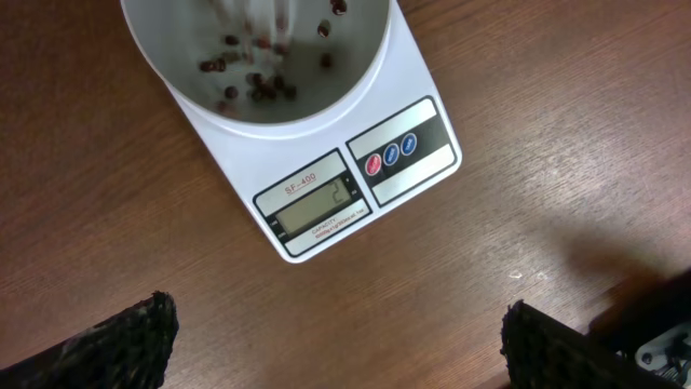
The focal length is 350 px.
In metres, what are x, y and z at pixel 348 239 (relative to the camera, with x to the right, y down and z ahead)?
(0.001, 0.035, 0.276)

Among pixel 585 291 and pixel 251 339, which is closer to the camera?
pixel 251 339

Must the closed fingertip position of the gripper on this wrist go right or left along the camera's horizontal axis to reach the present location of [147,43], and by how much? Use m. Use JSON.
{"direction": "left", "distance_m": 0.088}

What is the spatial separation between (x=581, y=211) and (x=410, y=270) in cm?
16.0

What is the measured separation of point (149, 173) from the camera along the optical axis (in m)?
0.244

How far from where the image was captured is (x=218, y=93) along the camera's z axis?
19.2cm

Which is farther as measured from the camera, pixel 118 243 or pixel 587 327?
pixel 587 327

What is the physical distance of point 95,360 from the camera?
0.216 feet

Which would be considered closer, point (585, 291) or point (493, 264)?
point (493, 264)

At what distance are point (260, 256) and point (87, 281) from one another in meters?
0.124

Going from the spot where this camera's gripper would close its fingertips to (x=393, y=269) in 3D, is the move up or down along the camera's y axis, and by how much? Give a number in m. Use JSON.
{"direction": "down", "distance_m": 0.027}

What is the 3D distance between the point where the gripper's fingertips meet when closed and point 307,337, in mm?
212

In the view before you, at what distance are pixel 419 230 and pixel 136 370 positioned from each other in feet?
0.752

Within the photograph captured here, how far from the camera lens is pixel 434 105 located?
0.243 meters

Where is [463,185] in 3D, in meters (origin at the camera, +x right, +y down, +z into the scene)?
(0.094, -0.008, 0.281)

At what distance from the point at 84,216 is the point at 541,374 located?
0.282 meters

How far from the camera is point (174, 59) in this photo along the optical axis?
17.3cm

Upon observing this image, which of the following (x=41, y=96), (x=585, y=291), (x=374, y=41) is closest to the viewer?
(x=374, y=41)

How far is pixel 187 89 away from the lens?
6.52 inches

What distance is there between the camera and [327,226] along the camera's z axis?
0.253 metres

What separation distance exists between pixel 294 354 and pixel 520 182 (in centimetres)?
23.5

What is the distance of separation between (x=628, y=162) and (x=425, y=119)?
0.199m

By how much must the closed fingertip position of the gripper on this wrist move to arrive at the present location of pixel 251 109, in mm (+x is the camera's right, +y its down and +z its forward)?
(-53, -82, 103)

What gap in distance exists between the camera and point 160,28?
0.168m

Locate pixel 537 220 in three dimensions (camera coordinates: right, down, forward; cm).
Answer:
(16.2, 2.2, 29.8)

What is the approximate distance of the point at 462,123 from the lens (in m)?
0.271

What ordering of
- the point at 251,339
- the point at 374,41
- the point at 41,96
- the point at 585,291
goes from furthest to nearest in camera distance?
the point at 585,291 > the point at 251,339 > the point at 41,96 > the point at 374,41
